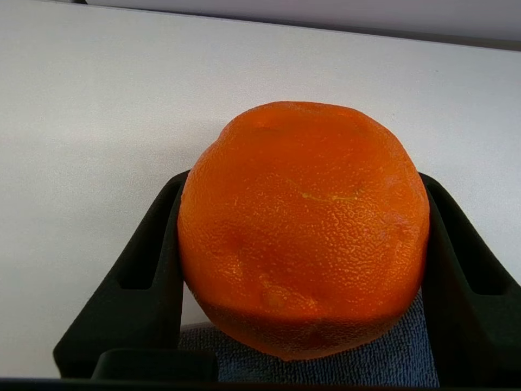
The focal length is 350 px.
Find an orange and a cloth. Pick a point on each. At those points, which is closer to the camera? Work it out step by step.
Orange: pixel (305, 209), depth ≈ 7.8 cm
Cloth: pixel (392, 361), depth ≈ 13.8 cm
Compare the depths: 7.8 < 13.8
Closer to the camera: orange
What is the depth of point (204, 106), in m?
0.16
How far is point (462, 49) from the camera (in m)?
0.18
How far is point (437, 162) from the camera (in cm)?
17.2
